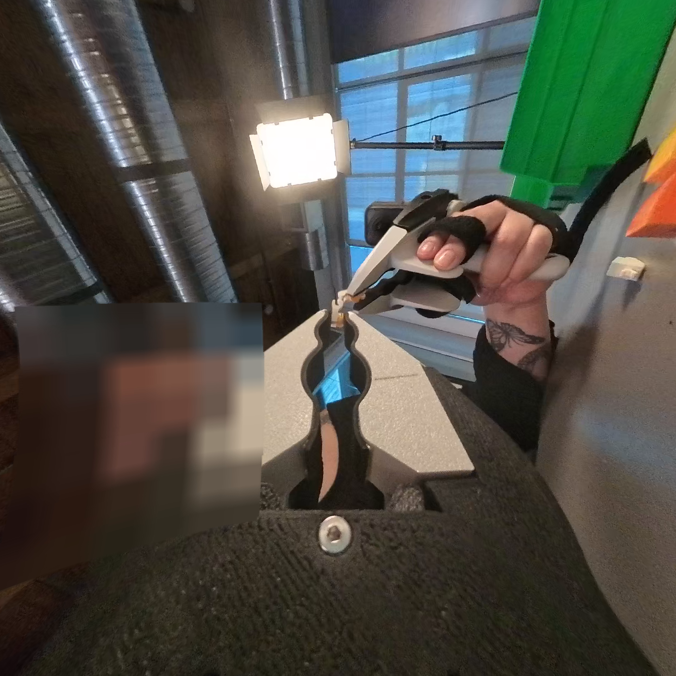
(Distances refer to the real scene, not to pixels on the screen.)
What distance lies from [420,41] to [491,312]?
61.41 inches

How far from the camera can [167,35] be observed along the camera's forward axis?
1989mm

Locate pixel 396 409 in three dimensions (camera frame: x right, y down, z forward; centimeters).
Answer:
(1.6, 2.0, 8.0)

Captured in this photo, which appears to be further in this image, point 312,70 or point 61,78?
point 312,70

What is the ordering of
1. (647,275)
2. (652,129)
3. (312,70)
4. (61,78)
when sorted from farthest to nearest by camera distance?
(312,70) → (61,78) → (652,129) → (647,275)

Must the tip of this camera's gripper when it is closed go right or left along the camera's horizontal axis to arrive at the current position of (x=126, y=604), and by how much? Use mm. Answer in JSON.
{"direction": "left", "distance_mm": 31}

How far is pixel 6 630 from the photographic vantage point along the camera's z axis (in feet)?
6.104

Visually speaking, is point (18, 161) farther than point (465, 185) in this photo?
No

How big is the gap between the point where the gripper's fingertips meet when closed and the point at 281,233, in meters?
3.185

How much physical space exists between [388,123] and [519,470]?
11.201 feet

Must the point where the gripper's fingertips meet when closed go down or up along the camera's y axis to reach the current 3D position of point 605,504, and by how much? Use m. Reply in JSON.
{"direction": "down", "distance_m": 0.083}

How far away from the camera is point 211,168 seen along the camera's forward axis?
2395 millimetres

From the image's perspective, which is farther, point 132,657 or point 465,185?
point 465,185

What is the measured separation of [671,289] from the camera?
0.385ft

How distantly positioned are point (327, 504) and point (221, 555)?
0.315m

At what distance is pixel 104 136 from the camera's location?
1501 millimetres

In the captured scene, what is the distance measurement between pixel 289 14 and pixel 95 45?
1.494 m

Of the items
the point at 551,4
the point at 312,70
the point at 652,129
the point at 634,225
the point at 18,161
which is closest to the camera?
the point at 634,225

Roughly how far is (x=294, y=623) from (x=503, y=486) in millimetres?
48

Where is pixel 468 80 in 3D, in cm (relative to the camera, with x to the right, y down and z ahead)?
(104.6, -205.9, 226.8)

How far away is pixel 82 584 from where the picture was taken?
2136 millimetres

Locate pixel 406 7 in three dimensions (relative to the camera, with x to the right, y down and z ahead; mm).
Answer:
(280, -1356, 1166)

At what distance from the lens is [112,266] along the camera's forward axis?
213.0cm

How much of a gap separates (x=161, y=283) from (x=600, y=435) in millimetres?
2875

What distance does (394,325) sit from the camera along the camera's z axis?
376.3cm

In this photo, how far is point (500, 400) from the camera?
0.322m

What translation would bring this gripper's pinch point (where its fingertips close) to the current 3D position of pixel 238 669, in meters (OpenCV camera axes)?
(-0.013, 0.057, -0.116)
